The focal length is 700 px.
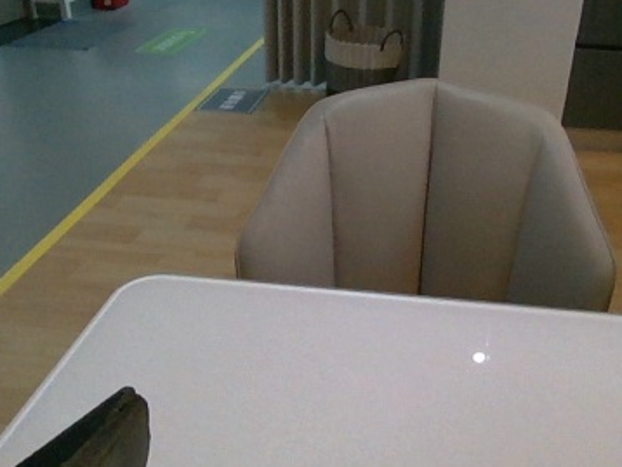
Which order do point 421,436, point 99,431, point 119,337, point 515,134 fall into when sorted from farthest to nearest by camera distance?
1. point 515,134
2. point 119,337
3. point 421,436
4. point 99,431

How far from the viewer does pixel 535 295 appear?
0.872 metres

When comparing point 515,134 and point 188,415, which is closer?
point 188,415

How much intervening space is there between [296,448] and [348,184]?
39.5cm

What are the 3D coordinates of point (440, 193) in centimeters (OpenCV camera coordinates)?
(16.8, -5.1, 89.1)

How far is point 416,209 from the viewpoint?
89.8 centimetres

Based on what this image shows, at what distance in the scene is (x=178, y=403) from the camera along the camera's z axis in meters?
0.640

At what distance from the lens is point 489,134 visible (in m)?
0.862

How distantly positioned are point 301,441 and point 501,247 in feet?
1.403

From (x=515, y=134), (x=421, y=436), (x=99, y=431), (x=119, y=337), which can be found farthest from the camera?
(x=515, y=134)

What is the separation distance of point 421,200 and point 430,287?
0.123 metres

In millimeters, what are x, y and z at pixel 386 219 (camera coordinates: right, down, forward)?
(99, -18, 897)

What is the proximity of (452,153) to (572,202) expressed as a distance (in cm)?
16.0

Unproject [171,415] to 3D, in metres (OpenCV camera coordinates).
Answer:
(-0.124, 0.164, 0.623)

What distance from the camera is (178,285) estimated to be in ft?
2.760

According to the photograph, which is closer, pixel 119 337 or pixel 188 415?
pixel 188 415

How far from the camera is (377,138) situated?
87.0 centimetres

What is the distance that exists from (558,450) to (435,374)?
143mm

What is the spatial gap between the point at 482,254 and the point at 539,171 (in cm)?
13.0

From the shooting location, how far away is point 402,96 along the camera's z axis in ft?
2.848

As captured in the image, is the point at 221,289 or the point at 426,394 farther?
the point at 221,289

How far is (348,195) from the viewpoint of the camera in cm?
88.8

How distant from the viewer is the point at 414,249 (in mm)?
916
